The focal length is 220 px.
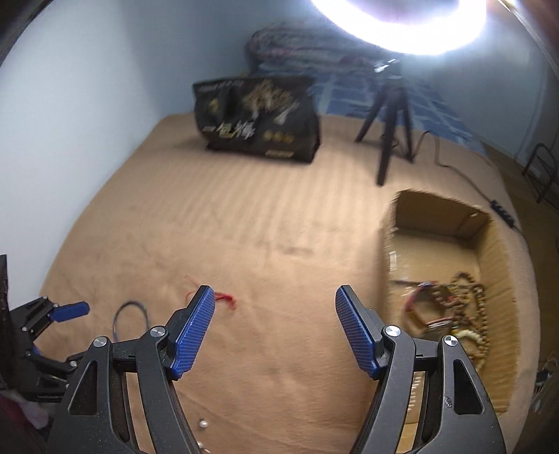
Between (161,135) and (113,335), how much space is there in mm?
506

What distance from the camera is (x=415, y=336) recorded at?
171 mm

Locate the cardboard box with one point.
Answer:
(496,279)

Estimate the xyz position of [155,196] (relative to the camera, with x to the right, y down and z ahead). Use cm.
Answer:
(-21.6, -6.5, 34.4)

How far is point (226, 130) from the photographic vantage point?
359mm

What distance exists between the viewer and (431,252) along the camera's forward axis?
0.220 metres

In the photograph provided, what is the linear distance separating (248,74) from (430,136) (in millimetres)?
927

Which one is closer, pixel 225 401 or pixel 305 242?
pixel 225 401

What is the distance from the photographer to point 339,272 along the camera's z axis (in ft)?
0.757

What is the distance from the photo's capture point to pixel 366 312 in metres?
0.087

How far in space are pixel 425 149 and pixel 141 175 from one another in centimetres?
62.6

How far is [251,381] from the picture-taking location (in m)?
0.173

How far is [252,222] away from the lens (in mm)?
287

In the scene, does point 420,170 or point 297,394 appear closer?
point 297,394

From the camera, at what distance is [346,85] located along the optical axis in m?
0.663

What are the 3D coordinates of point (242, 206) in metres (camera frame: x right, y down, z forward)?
(-0.046, -0.037, 0.305)

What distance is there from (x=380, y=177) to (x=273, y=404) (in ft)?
1.120

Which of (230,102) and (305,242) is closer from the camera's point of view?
(305,242)
